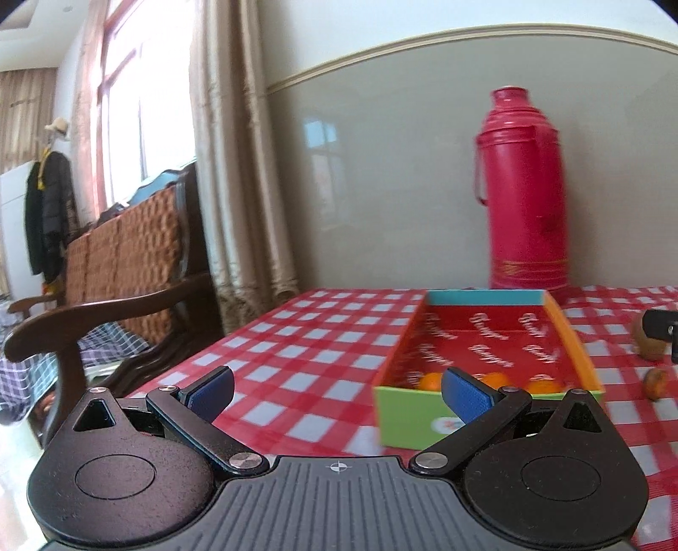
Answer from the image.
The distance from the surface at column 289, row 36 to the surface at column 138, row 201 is 79.2 cm.
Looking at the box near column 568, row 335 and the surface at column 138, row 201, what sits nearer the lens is the box near column 568, row 335.
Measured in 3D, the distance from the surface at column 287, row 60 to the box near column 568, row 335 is 86.7 cm.
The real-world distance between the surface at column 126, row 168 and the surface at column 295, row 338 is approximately 150.8 cm.
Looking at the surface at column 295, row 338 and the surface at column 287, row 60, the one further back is the surface at column 287, row 60.
